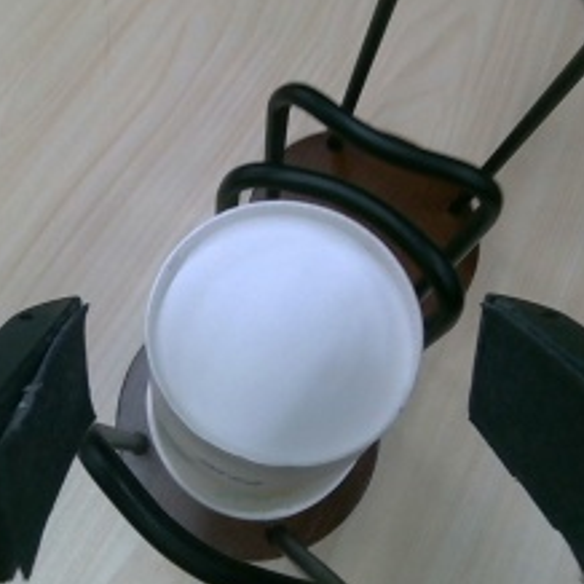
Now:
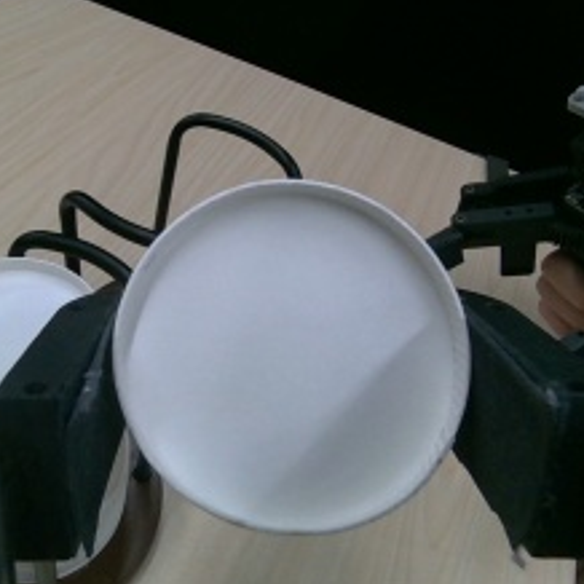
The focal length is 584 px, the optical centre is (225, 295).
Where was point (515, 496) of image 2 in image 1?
on the gripper
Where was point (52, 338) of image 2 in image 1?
on the gripper
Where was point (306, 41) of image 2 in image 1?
out of view
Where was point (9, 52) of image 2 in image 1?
out of view
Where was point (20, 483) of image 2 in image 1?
on the gripper
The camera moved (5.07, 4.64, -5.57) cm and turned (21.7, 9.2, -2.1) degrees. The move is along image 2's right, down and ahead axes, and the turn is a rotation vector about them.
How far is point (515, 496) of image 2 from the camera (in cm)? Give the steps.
Same point in image 1: it moves with the camera, so can't triangulate
Depth ≈ 7.6 cm
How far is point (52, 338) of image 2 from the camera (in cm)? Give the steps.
Same point in image 1: it moves with the camera, so can't triangulate
Depth ≈ 8.4 cm
